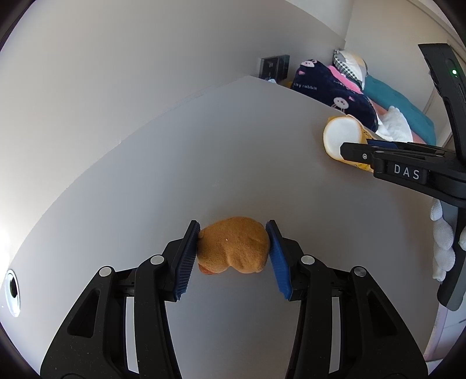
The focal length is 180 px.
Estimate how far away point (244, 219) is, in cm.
10.5
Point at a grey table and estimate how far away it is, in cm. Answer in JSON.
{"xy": [203, 145], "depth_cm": 19.3}
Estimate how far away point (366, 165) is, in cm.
15.9
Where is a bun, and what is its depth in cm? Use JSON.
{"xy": [234, 246], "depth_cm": 9.3}
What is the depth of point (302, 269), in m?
0.071
